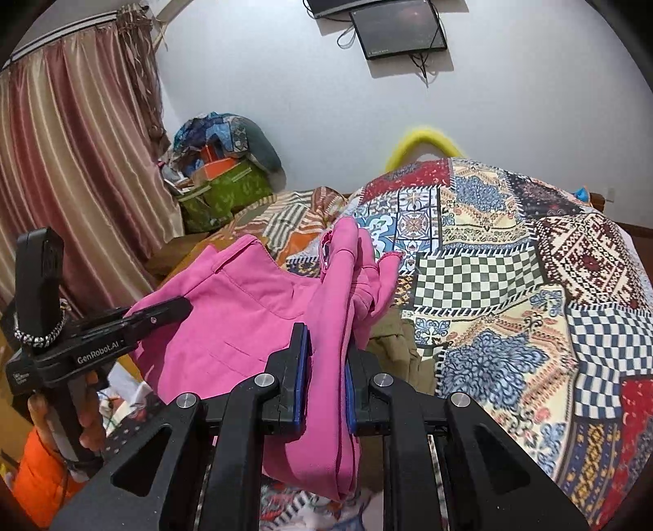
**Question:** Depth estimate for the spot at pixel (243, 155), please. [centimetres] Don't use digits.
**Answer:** one hundred thirty-five centimetres

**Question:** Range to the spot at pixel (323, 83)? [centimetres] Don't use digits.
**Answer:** one hundred five centimetres

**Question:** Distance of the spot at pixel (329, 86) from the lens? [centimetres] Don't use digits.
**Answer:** one hundred six centimetres

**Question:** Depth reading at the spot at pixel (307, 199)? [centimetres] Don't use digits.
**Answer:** eighty-eight centimetres

